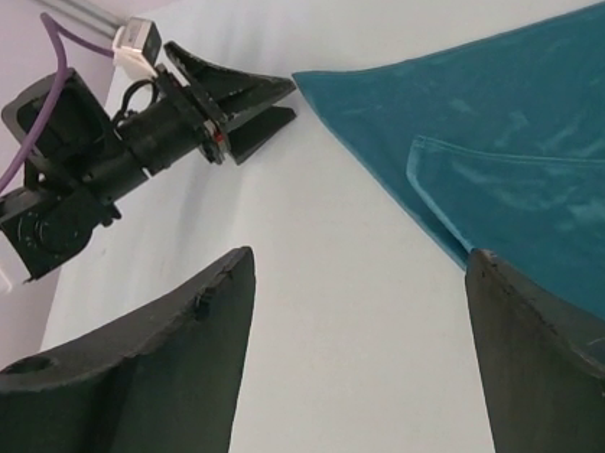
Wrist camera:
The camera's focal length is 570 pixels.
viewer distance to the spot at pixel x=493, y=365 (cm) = 11.9
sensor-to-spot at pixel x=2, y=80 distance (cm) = 83.4
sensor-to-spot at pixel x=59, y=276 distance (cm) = 87.7
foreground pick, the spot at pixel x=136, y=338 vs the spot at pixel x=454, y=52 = spot at pixel x=136, y=338
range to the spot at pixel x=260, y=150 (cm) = 62.8
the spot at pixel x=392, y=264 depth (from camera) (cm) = 47.5
